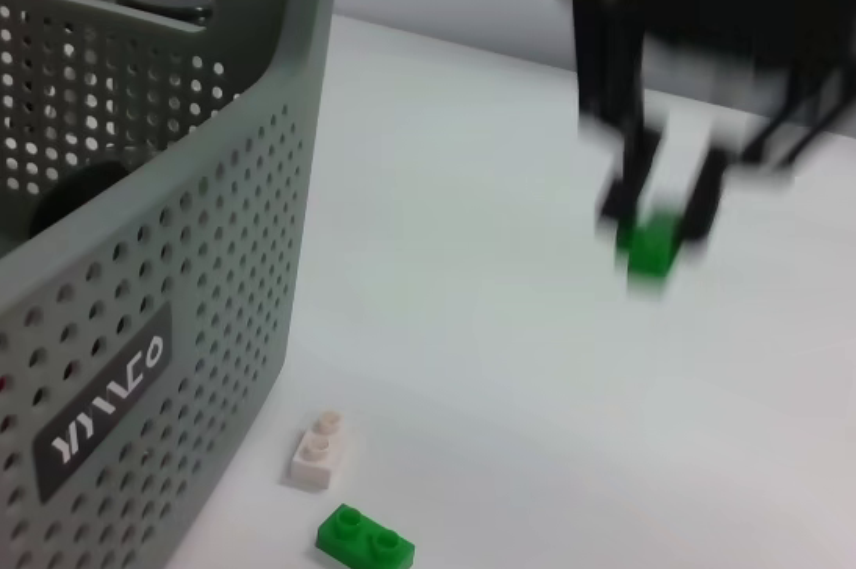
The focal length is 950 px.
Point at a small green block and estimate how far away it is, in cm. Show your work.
Location: (371, 549)
Edge pixels: (352, 567), (378, 525)
Size in pixels = √((378 - 352)² + (567 - 525)²) = 49 px
Actual size ≈ 1.7 cm
Depth = focal length × actual size / size in pixels = 950 × 1.7 / 49 = 33.0 cm
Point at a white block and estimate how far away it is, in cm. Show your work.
Location: (316, 461)
Edge pixels: (302, 440), (339, 458)
Size in pixels = √((339 - 302)² + (458 - 440)²) = 41 px
Actual size ≈ 1.6 cm
Depth = focal length × actual size / size in pixels = 950 × 1.6 / 41 = 37.1 cm
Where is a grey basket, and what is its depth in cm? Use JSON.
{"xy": [129, 329], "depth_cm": 23.3}
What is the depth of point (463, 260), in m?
0.51
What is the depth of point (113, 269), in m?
0.22
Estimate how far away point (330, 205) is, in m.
0.55
